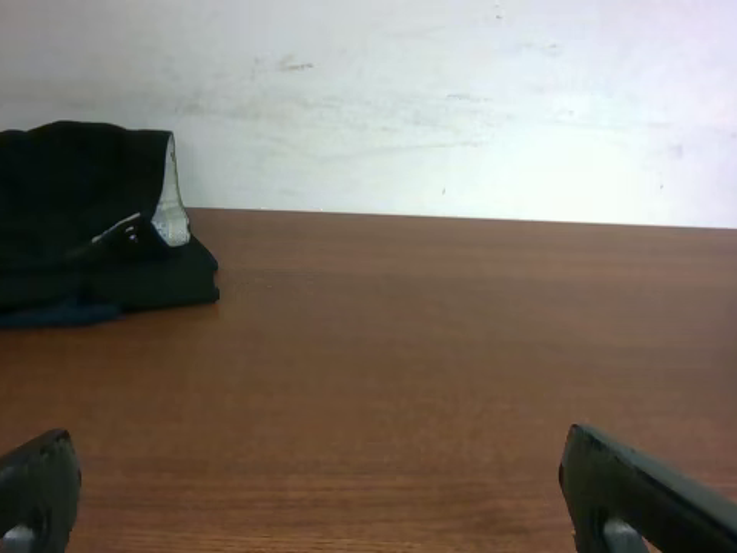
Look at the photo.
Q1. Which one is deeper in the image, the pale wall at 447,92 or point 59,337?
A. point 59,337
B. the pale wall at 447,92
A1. B

